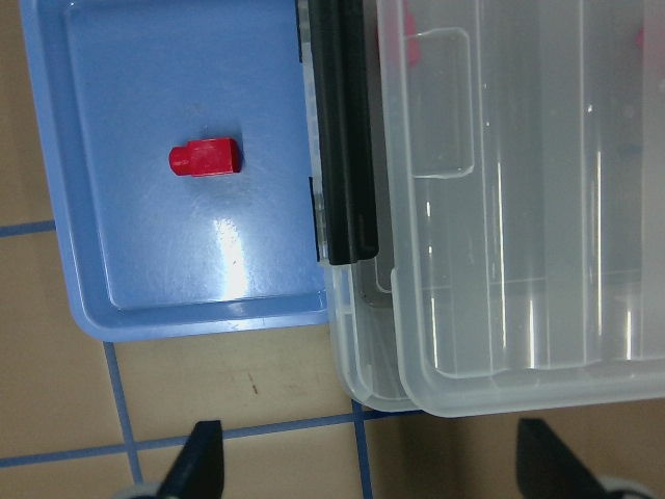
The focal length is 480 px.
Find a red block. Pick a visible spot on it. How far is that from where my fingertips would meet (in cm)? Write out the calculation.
Where the fingertips would meet: pixel (372, 424), depth ≈ 16.0 cm
Red block: pixel (206, 157), depth ≈ 42.8 cm
Forward = object depth − fingertip depth = 42.8 − 16.0 = 26.8 cm
Right of the fingertips ≈ -12.8 cm
Down from the fingertips ≈ -14.0 cm
Distance = √(forward² + right² + down²) = √(26.8² + (-12.8)² + (-14.0)²) = 32.8 cm
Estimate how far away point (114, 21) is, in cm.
43.2
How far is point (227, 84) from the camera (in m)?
0.444
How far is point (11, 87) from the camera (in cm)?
44.0
